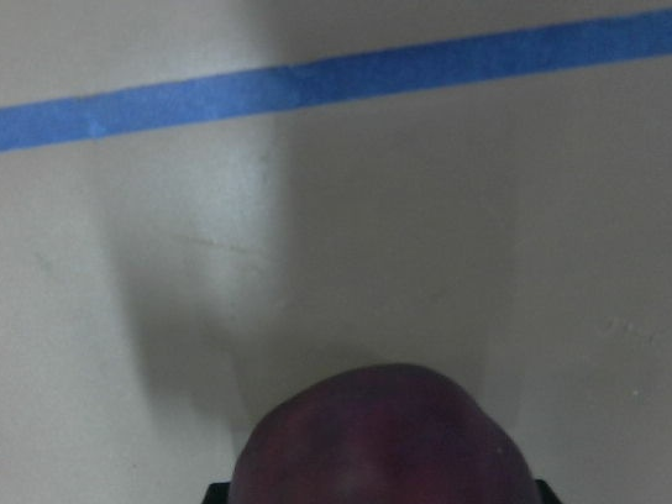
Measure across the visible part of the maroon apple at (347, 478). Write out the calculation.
Actual span ≈ 7.1 cm
Endpoints: (232, 478), (531, 478)
Span in the image = 531 − 232 = 299 px
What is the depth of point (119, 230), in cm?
14.2
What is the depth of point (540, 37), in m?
0.128
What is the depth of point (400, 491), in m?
0.117
